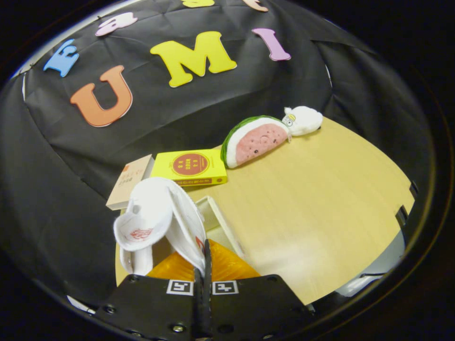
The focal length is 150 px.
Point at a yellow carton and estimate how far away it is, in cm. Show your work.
Position in the image: (194, 167)
Endpoints: (152, 170), (224, 165)
Apparent span = sqrt((224 - 152)**2 + (170 - 165)**2) = 72 px
Physical span ~ 26.1 cm
Depth = focal length * physical span / apparent span = 150 * 26.1 / 72 = 54.4 cm
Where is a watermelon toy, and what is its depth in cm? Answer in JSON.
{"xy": [259, 133], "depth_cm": 50.8}
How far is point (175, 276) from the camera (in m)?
0.08
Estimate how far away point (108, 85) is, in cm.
49.0
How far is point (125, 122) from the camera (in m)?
0.64
